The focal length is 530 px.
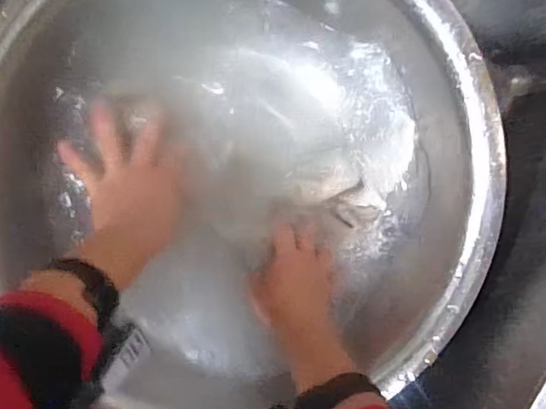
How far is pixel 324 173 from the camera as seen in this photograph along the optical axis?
22.28 inches

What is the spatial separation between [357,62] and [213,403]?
0.371 metres

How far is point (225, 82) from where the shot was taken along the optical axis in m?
0.552

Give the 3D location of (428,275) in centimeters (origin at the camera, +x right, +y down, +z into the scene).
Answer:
(14.9, 7.0, 52.7)

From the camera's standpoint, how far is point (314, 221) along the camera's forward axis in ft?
1.892

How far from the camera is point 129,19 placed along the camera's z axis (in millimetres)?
517

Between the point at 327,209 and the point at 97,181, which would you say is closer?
the point at 97,181

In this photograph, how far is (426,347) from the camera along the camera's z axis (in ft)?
1.637

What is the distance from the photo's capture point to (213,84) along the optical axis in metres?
0.550

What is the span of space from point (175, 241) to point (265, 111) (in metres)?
0.164

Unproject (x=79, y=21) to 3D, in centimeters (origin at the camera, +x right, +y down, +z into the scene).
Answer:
(-18.4, -17.2, 49.7)

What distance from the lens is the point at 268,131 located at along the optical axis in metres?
0.562

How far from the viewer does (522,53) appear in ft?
1.918

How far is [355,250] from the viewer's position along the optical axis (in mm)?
584

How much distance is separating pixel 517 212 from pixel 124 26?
431 millimetres

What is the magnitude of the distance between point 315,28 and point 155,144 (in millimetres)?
199

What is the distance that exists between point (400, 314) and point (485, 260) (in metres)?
0.096

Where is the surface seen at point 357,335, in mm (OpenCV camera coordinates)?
(87, 140, 566)

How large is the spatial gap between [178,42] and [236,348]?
1.044ft
